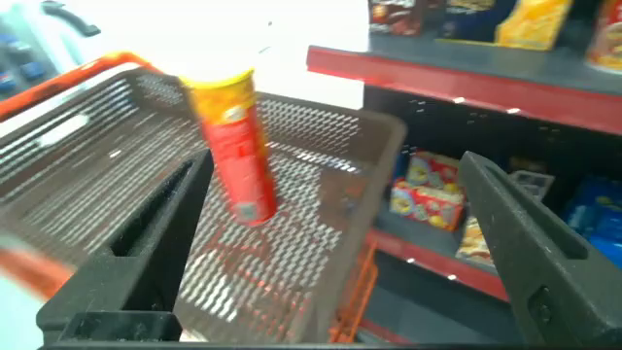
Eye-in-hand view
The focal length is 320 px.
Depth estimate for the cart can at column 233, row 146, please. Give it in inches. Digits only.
13
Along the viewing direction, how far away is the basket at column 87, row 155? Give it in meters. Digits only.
0.55
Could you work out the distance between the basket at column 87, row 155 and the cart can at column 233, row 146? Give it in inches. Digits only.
15
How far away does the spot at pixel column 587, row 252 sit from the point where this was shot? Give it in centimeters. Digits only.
8
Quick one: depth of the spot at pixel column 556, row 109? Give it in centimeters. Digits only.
42
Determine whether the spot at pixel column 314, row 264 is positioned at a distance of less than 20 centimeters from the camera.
no
